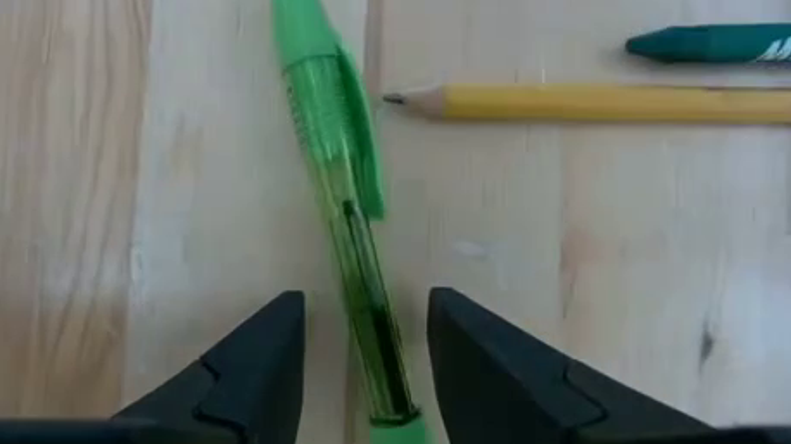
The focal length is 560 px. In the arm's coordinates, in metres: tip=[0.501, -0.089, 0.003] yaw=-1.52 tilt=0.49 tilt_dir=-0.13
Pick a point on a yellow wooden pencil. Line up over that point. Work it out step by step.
Yellow wooden pencil: at (626, 106)
Going straight down, the gripper lands at: (369, 317)
Error right in the picture ≈ 0.054 m
Error up in the picture ≈ 0.043 m
Picture right, in the arm's axes = (cos(yaw), sin(yaw)) = (cos(-1.52), sin(-1.52)) = (0.051, -0.999)
Picture up, in the arm's axes = (-sin(yaw), cos(yaw)) = (0.999, 0.051)
Move = error right × picture right + error up × picture up = 0.054 × (0.051, -0.999) + 0.043 × (0.999, 0.051) = (0.046, -0.052) m
New position = tip + move = (0.501, -0.089) + (0.046, -0.052) = (0.547, -0.141) m
Distance to move = √(0.046² + (-0.052)²) = 0.069 m
Lined up already (within 0.02 m)? 0.069 ≥ 0.02, so no
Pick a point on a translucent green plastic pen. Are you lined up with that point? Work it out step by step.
Translucent green plastic pen: at (341, 182)
Going straight down, the gripper lands at: (369, 317)
Error right in the picture ≈ -0.006 m
Error up in the picture ≈ 0.025 m
Picture right, in the arm's axes = (cos(yaw), sin(yaw)) = (cos(-1.52), sin(-1.52)) = (0.051, -0.999)
Picture up, in the arm's axes = (-sin(yaw), cos(yaw)) = (0.999, 0.051)
Move = error right × picture right + error up × picture up = -0.006 × (0.051, -0.999) + 0.025 × (0.999, 0.051) = (0.025, 0.007) m
New position = tip + move = (0.501, -0.089) + (0.025, 0.007) = (0.526, -0.082) m
Distance to move = √(0.025² + 0.007²) = 0.026 m
Lined up (within 0.02 m)? 0.026 ≥ 0.02, so no
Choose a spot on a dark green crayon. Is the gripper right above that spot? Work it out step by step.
Dark green crayon: at (748, 42)
Going straight down, the gripper lands at: (369, 317)
Error right in the picture ≈ 0.080 m
Error up in the picture ≈ 0.056 m
Picture right, in the arm's axes = (cos(yaw), sin(yaw)) = (cos(-1.52), sin(-1.52)) = (0.051, -0.999)
Picture up, in the arm's axes = (-sin(yaw), cos(yaw)) = (0.999, 0.051)
Move = error right × picture right + error up × picture up = 0.080 × (0.051, -0.999) + 0.056 × (0.999, 0.051) = (0.060, -0.077) m
New position = tip + move = (0.501, -0.089) + (0.060, -0.077) = (0.561, -0.166) m
Distance to move = √(0.060² + (-0.077)²) = 0.098 m
Lined up (within 0.02 m)? 0.098 ≥ 0.02, so no
